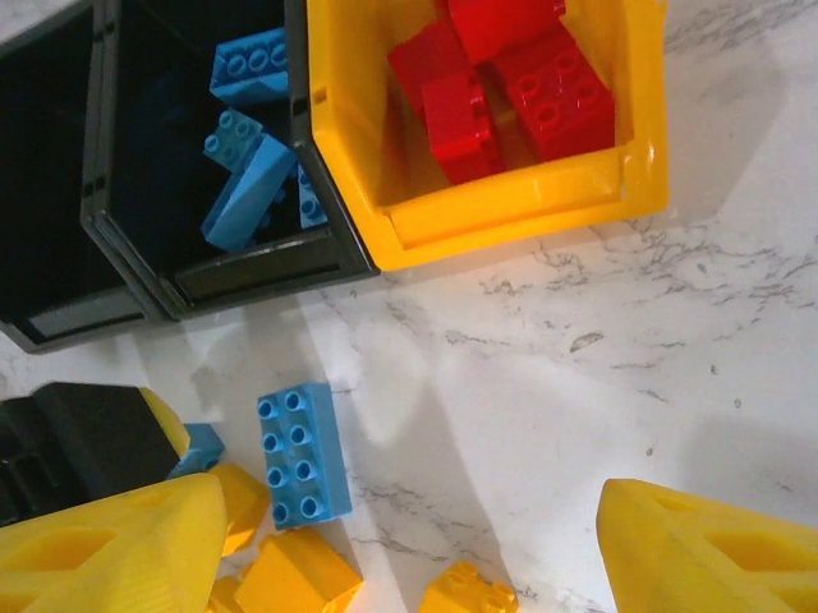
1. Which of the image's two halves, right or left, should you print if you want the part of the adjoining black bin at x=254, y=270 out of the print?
right
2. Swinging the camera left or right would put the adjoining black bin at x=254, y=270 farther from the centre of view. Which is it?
right
